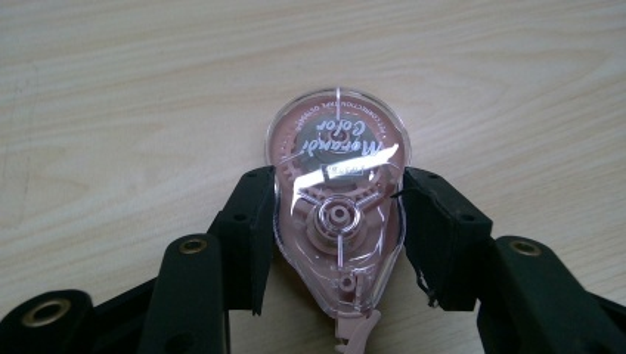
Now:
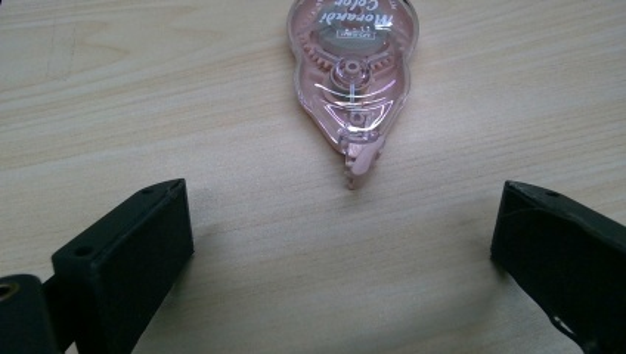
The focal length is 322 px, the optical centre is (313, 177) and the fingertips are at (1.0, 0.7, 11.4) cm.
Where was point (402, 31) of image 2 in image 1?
[392, 162]
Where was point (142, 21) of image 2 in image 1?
[104, 144]
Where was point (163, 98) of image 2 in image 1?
[126, 248]
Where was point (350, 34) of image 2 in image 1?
[335, 169]
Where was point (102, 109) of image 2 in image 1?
[58, 267]
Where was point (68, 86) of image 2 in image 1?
[20, 236]
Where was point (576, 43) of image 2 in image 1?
[567, 153]
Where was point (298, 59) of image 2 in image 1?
[279, 198]
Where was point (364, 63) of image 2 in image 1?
[352, 205]
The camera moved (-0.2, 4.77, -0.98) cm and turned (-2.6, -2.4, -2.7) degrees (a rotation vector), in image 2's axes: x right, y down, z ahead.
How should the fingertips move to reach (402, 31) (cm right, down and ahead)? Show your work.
In image 1: (392, 162)
Lens distortion: small
With the camera's turn undone = (392, 162) rotated by (2.6, 2.4, 2.7) degrees = (408, 151)
Shift in y = 151 - 31 = 120 px
Pixels from centre = 151 - 177 = -26 px
Depth = (focal length × move down - pixels from centre × move ahead) / shift = (322 × 4.77 - (-26) × (-0.98)) / 120 = (1535.94 - 25.48) / 120 = 1510.46 / 120 = 12.6 cm
Right of the camera = (x - centre x) × depth / focal length = (402 - 313) × 12.6 / 322 = 3.5 cm
Down from the camera = (y - centre y) × depth / focal length = (31 - 177) × 12.6 / 322 = -5.7 cm
From the fingertips = (right, down, depth) - fingertips = (3.5, -5.7, 12.6) - (1.0, 0.7, 11.4) = (2.5, -6.4, 1.2) cm
Would closing now pinch that exact spot? no
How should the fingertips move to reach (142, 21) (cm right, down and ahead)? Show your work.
In image 1: (104, 144)
Lens distortion: small
With the camera's turn undone = (104, 144) rotated by (2.6, 2.4, 2.7) degrees = (124, 121)
Shift in y = 121 - 21 = 100 px
Pixels from centre = 121 - 177 = -56 px
Depth = (focal length × move down - pixels from centre × move ahead) / shift = (322 × 4.77 - (-56) × (-0.98)) / 100 = (1535.94 - 54.88) / 100 = 1481.06 / 100 = 14.8 cm
Right of the camera = (x - centre x) × depth / focal length = (142 - 313) × 14.8 / 322 = -7.9 cm
Down from the camera = (y - centre y) × depth / focal length = (21 - 177) × 14.8 / 322 = -7.2 cm
From the fingertips = (right, down, depth) - fingertips = (-7.9, -7.2, 14.8) - (1.0, 0.7, 11.4) = (-8.9, -7.9, 3.4) cm
Would closing now pinch that exact spot? no
